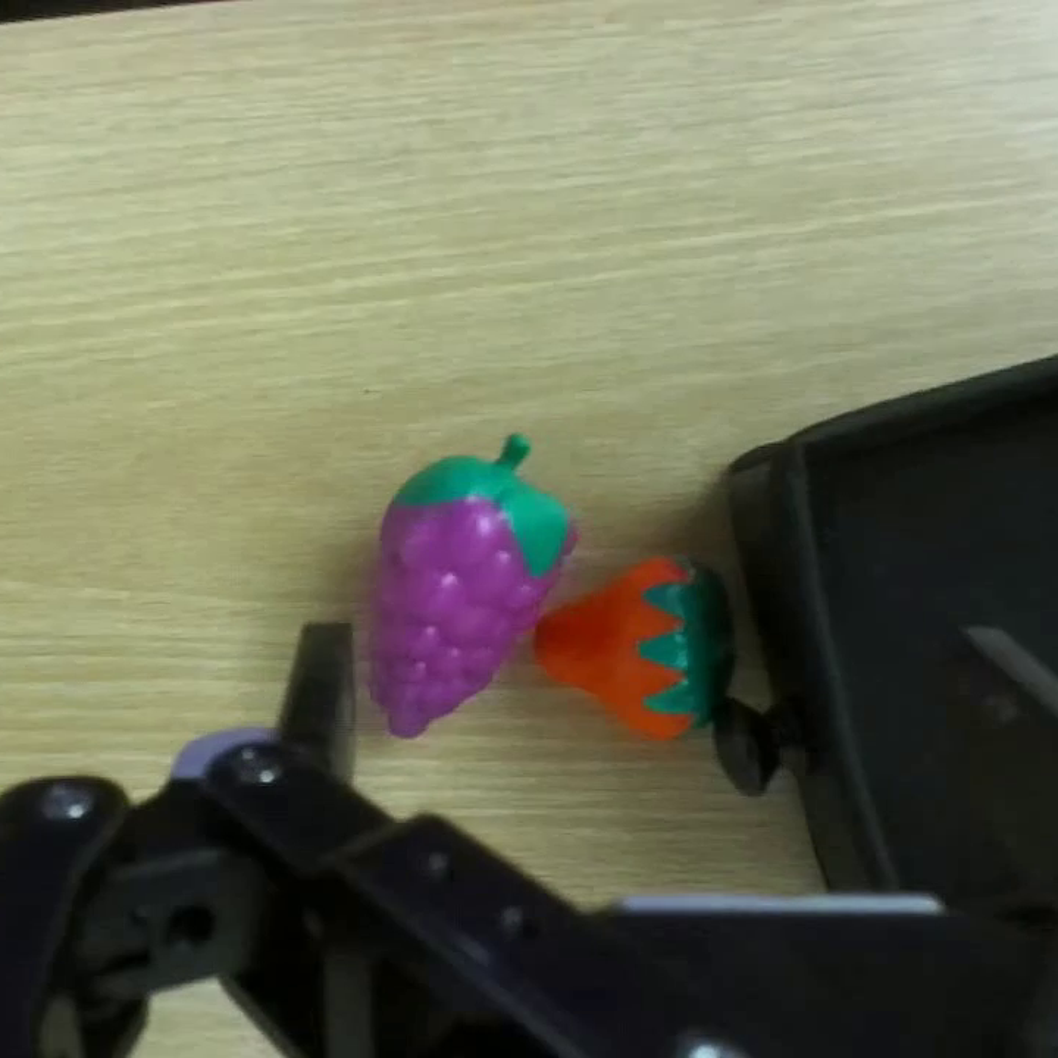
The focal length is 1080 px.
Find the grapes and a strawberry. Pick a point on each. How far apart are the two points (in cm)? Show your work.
Grapes: at (453, 606), depth: about 24.3 cm
Strawberry: at (626, 654), depth: about 25.7 cm
Gap in the image plane: about 4.3 cm
Depth gap = 25.7 - 24.3 = 1.4 cm
Straight-line distance = sqrt(gap in the image plane^2 + depth gap^2) = sqrt(4.3^2 + 1.4^2) = 4.5 cm
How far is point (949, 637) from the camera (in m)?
0.283
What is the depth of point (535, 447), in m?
0.295
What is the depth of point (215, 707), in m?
0.304
